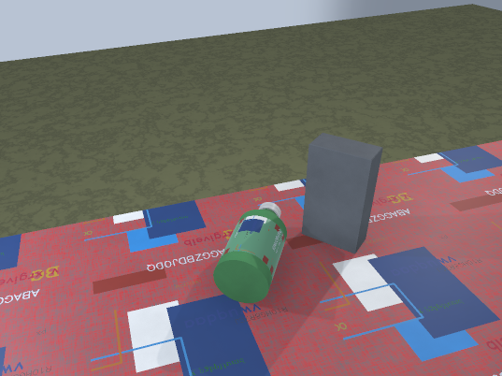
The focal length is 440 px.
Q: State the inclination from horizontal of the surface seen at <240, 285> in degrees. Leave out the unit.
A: 90
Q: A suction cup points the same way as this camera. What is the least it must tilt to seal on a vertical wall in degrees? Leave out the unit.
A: 33
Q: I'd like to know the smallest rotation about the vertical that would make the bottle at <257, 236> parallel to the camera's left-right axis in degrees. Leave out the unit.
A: 75
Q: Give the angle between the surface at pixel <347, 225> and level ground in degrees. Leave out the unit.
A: 90
